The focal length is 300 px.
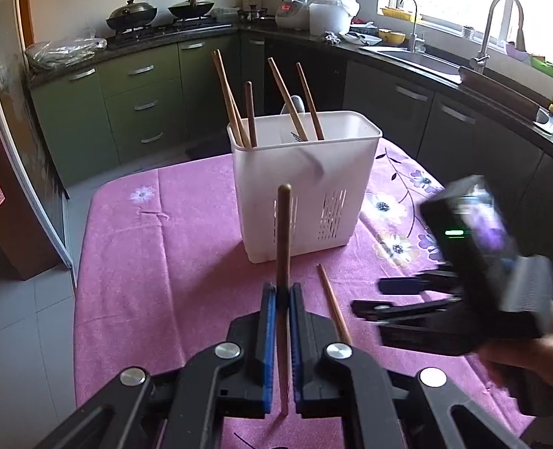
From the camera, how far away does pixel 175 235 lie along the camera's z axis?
0.390 m

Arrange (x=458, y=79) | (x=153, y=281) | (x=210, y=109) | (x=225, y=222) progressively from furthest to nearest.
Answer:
1. (x=210, y=109)
2. (x=458, y=79)
3. (x=225, y=222)
4. (x=153, y=281)

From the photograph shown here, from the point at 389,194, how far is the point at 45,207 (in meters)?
1.396

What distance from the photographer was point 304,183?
11.30 inches

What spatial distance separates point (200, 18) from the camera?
1.640 m

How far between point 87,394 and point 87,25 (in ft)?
6.976

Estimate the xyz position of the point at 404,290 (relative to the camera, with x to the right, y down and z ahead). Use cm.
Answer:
(12.7, 6.6, 27.7)

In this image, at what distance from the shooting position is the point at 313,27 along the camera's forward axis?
4.099 ft

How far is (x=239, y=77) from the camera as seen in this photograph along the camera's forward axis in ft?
5.836

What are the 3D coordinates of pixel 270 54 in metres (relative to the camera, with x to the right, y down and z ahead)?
(-0.033, -0.913, 1.437)

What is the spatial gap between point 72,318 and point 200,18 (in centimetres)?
192.2

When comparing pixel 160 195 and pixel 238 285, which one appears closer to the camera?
pixel 238 285

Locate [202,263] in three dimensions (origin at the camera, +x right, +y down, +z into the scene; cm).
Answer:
(-9.0, 4.7, 35.8)

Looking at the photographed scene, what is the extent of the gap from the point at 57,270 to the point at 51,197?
0.375 m

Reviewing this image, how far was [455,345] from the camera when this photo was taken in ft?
0.535

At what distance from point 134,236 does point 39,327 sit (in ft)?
3.622

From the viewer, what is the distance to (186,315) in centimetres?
30.4

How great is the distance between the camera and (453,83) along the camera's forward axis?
30.55 inches

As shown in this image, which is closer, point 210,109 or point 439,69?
point 439,69

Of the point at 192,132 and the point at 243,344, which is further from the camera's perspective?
the point at 192,132

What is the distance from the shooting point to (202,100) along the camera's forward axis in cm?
176.0

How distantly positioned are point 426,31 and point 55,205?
212.6 centimetres

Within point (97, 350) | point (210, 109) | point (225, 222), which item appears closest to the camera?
point (97, 350)
